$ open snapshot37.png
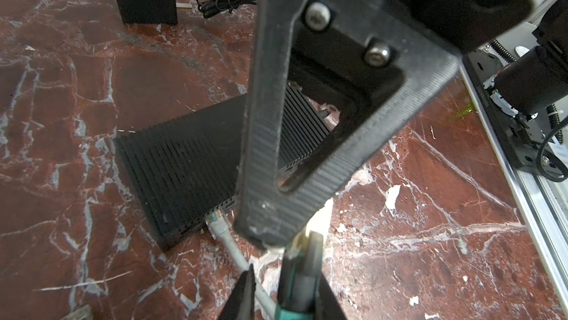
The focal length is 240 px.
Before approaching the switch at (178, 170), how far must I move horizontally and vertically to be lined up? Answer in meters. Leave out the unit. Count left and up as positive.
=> 0.061, 0.009
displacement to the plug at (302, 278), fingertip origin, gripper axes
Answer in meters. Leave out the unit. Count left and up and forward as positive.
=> -0.007, 0.017, -0.010
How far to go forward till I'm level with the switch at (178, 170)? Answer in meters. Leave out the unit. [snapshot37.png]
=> 0.064
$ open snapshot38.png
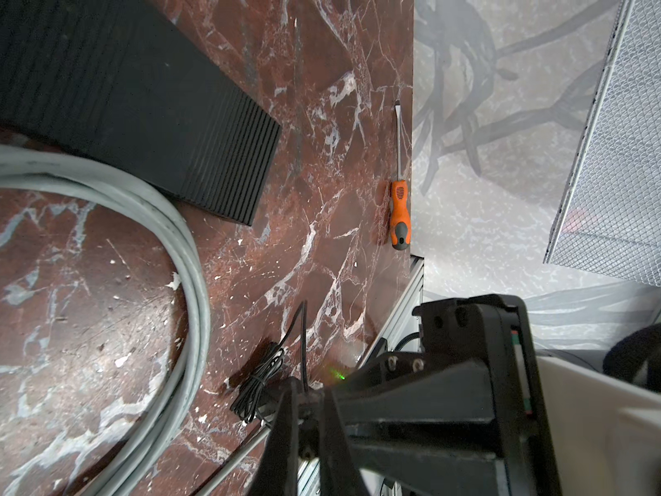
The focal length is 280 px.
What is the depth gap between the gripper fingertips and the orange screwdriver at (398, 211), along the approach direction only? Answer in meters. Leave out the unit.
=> 0.327
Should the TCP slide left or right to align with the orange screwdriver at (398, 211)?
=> right
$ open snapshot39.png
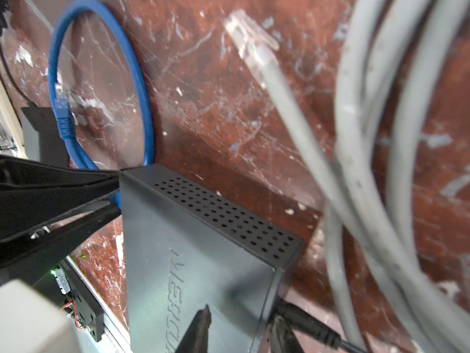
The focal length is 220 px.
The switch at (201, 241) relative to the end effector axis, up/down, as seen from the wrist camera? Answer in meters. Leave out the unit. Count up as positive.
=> 0.028
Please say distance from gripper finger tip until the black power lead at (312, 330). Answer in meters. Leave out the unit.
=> 0.032
